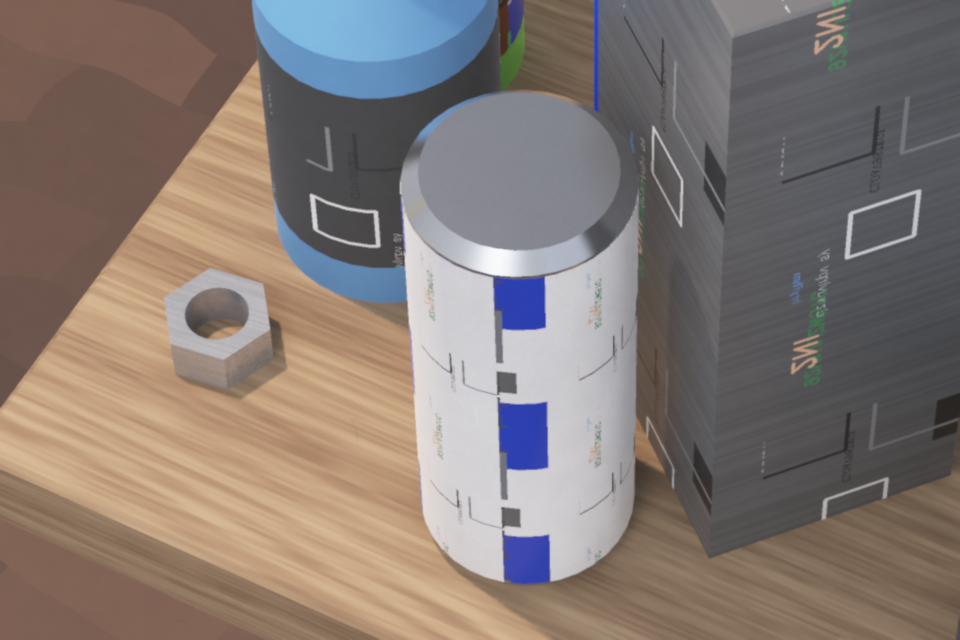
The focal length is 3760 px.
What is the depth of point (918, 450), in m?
0.927
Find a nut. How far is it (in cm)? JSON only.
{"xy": [216, 304], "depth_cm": 97.3}
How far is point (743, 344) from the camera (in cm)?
86.1
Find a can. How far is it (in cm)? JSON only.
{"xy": [523, 332], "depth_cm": 83.8}
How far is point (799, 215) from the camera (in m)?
0.829
